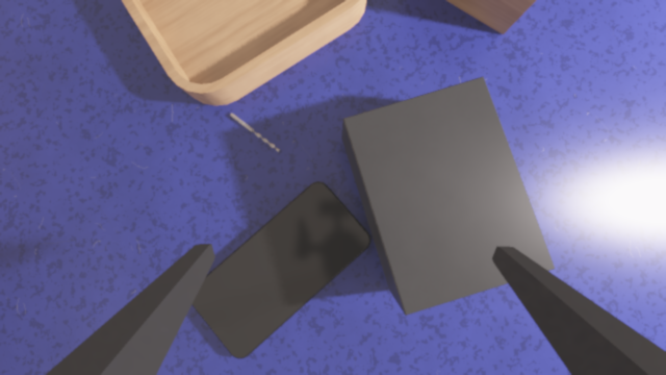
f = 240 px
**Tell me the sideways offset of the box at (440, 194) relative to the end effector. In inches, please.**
right: 2.6 inches

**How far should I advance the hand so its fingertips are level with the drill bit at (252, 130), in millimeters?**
148 millimeters

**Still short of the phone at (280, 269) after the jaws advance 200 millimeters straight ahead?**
nope

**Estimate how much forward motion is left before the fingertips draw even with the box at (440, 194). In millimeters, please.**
74 millimeters

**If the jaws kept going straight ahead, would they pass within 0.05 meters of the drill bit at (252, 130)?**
nope

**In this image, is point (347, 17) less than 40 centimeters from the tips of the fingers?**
yep

